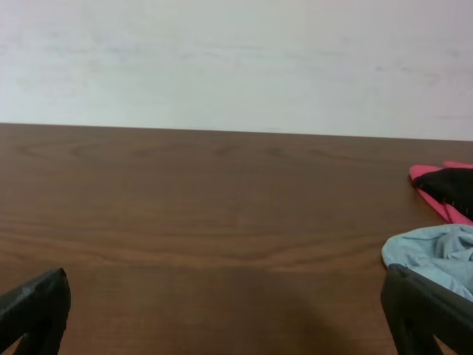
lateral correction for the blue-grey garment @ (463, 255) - Right
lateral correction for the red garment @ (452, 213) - Right
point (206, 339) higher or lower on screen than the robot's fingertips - Lower
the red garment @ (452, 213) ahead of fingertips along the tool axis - 27 centimeters
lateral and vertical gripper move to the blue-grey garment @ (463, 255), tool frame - Right by 22 centimeters, then down by 12 centimeters
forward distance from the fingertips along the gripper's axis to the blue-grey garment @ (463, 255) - 17 centimeters
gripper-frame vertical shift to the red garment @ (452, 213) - Down by 14 centimeters
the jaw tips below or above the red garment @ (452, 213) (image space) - Below
